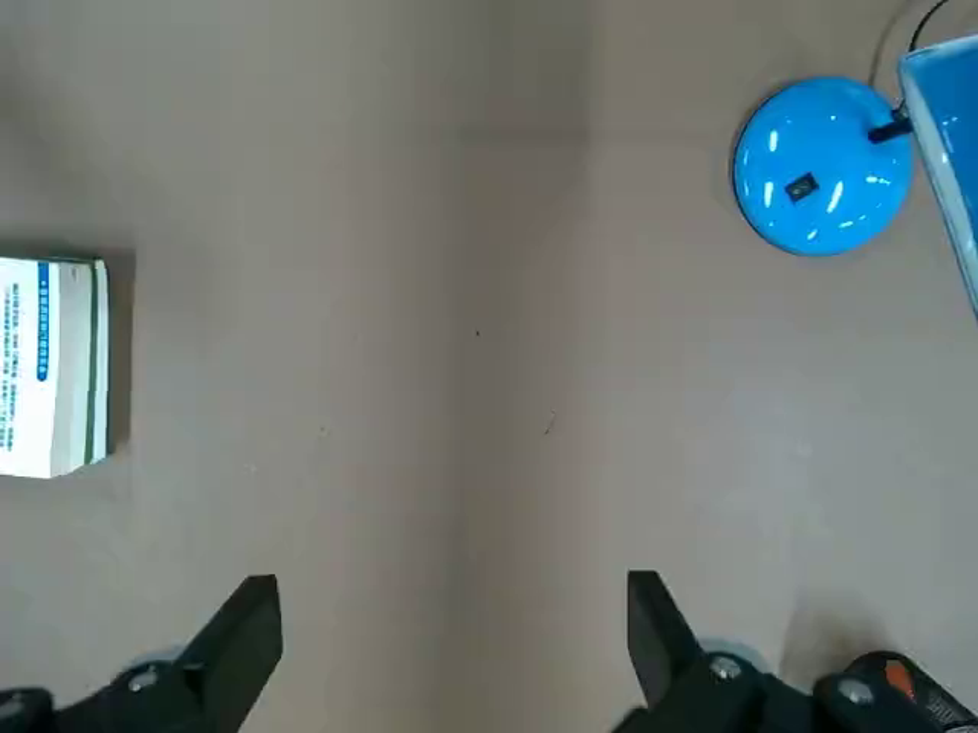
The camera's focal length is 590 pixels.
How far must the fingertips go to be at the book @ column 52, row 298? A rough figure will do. 45 centimeters.
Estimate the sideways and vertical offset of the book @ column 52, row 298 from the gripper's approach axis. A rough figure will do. Left: 33 centimeters, then up: 7 centimeters.
